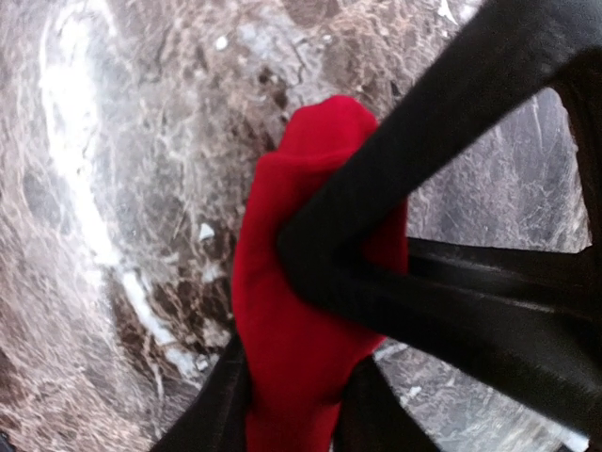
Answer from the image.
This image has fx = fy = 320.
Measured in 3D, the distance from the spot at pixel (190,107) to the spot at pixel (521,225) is 5.5 inches.
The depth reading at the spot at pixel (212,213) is 3.1 inches.
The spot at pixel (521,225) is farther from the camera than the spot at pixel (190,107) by 2.0 inches.
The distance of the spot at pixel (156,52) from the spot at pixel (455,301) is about 3.2 inches.
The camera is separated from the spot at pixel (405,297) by 1.9 inches.
